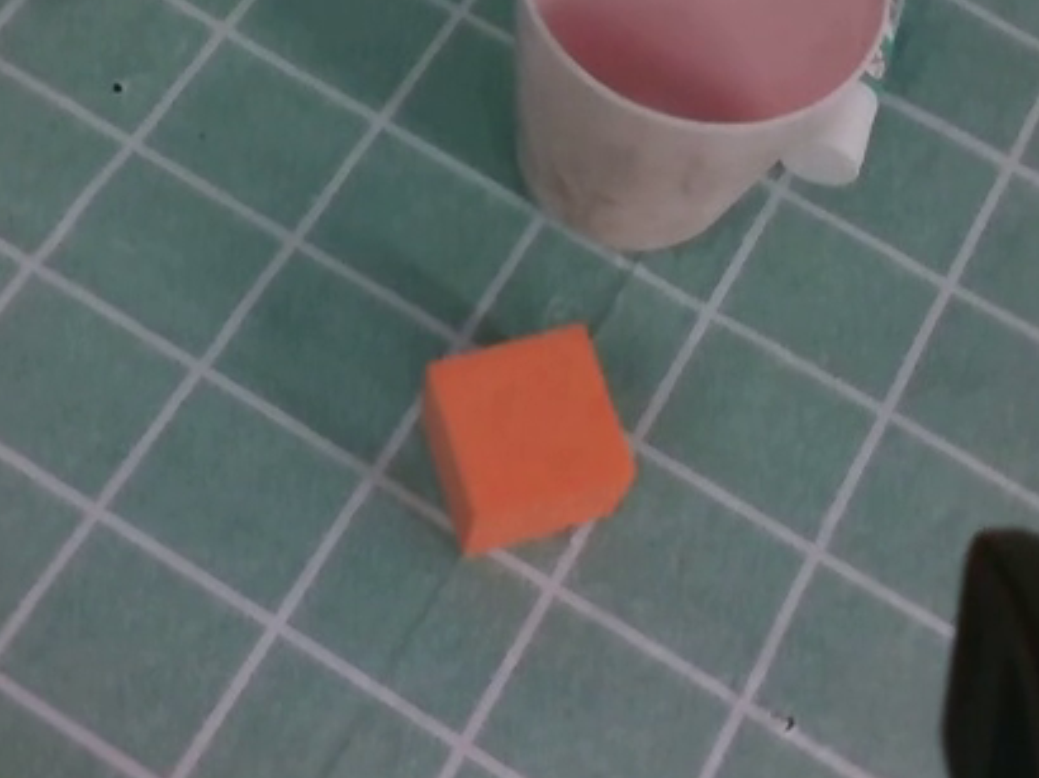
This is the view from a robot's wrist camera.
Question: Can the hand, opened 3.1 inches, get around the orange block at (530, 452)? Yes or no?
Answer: yes

